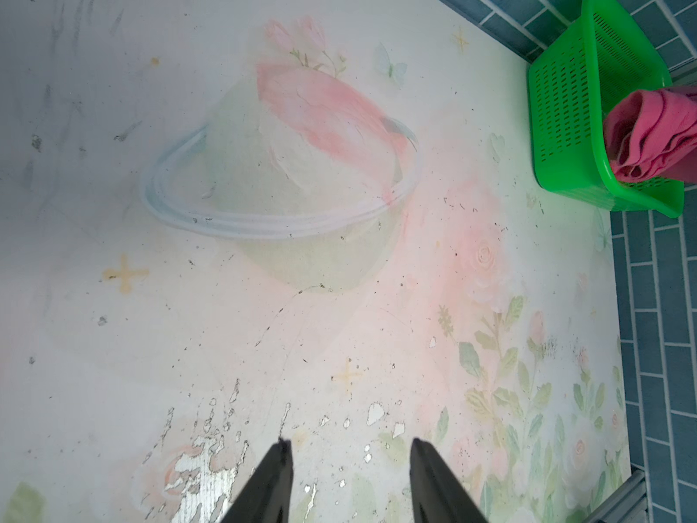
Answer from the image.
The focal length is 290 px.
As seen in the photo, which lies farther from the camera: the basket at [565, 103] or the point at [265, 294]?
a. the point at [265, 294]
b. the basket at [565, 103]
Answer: b. the basket at [565, 103]
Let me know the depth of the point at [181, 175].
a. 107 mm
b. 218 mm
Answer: b. 218 mm
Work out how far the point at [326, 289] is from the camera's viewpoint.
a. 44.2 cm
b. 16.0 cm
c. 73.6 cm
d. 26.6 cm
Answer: d. 26.6 cm
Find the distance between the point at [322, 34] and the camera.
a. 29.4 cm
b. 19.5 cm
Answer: a. 29.4 cm
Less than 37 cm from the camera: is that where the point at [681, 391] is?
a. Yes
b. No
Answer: b. No
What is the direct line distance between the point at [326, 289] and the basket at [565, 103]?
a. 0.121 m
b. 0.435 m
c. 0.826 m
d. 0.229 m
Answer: b. 0.435 m
